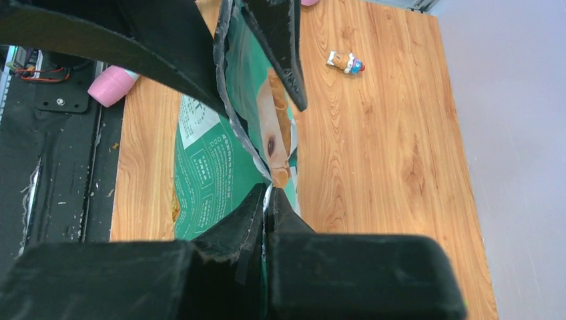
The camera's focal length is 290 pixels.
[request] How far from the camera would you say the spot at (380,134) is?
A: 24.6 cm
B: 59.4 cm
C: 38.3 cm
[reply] B
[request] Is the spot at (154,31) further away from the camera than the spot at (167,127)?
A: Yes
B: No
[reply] B
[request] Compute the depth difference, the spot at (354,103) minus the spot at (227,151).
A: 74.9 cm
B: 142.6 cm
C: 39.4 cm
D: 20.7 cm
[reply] C
